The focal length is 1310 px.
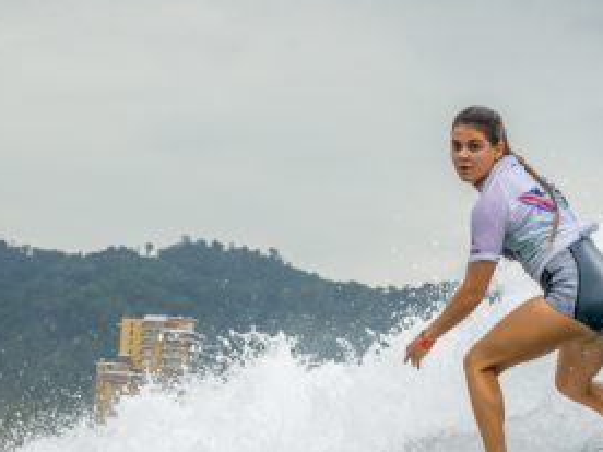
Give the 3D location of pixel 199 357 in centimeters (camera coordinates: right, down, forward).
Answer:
(-108, 140, 1407)

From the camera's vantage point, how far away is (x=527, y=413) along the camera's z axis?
967 centimetres

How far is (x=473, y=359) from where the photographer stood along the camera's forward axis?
273 inches

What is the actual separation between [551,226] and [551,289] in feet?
1.11

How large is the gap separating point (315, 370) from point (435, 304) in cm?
141

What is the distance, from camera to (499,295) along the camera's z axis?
39.9ft

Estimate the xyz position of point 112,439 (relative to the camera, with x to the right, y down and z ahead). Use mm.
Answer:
(-1585, 1797, 11082)

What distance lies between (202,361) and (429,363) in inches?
93.3

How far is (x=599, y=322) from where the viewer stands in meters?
6.95

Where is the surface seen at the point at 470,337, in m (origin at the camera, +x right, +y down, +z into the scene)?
(1.46, 0.96, 11.27)

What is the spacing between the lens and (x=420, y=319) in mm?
11528

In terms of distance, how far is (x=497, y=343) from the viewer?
6.88 metres

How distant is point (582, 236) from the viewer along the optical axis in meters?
7.08

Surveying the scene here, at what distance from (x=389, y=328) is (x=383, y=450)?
1.91 m

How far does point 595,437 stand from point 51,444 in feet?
16.5

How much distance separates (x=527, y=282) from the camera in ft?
40.6

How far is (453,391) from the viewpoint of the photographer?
10559 millimetres
